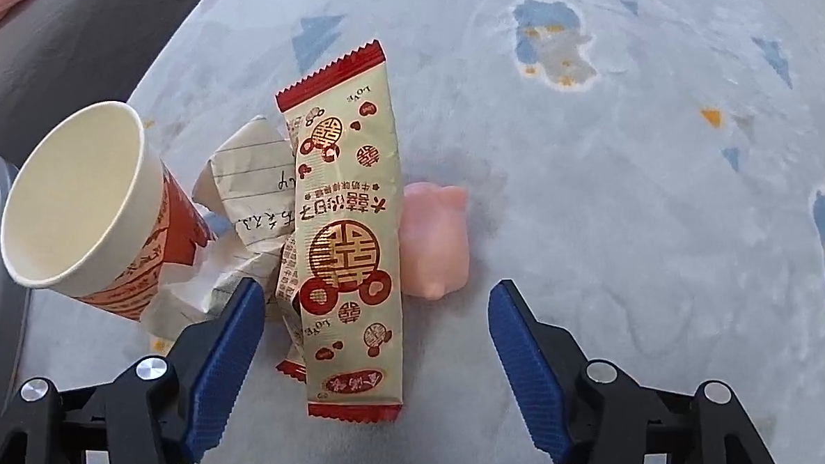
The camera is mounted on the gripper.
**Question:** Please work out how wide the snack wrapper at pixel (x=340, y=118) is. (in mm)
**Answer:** Roughly 31 mm.

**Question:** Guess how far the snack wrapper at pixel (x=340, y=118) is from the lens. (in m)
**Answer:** Roughly 0.137 m.

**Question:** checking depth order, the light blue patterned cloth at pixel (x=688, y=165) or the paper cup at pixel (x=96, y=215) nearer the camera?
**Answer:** The paper cup.

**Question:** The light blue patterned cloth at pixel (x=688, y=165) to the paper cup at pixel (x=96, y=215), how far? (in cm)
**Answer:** Roughly 27.3 cm.

